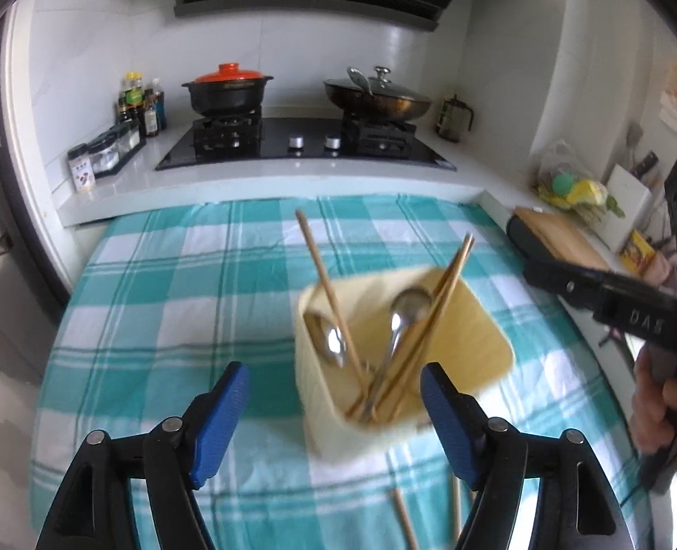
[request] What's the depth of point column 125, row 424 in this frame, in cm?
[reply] 21 cm.
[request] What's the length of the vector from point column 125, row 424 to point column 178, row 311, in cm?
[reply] Looks like 17 cm.
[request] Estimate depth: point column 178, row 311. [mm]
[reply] I'd estimate 336 mm.
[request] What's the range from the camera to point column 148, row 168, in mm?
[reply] About 535 mm from the camera.
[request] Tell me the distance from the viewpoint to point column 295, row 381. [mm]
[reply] It's roughly 288 mm from the lens.
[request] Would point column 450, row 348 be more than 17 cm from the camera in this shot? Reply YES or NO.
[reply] YES
